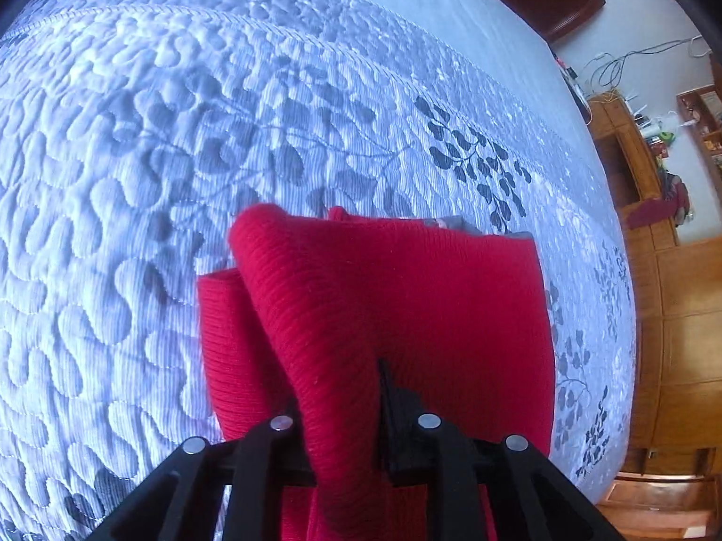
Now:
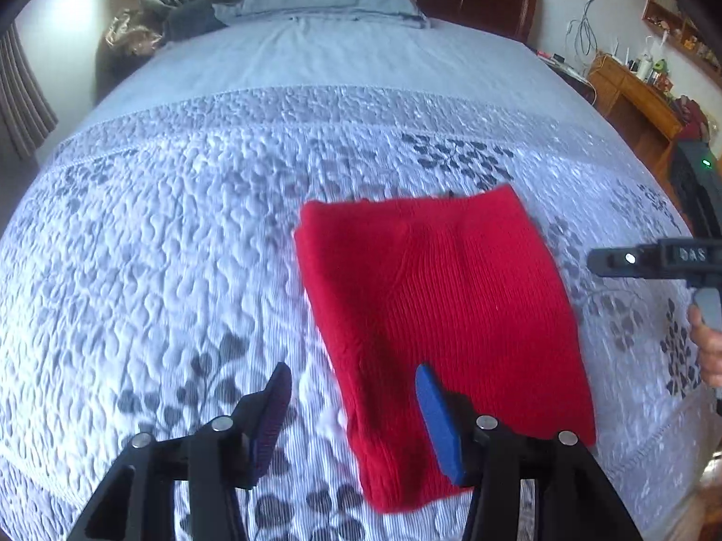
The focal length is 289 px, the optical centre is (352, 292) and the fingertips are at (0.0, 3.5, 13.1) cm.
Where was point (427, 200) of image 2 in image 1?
[434, 230]
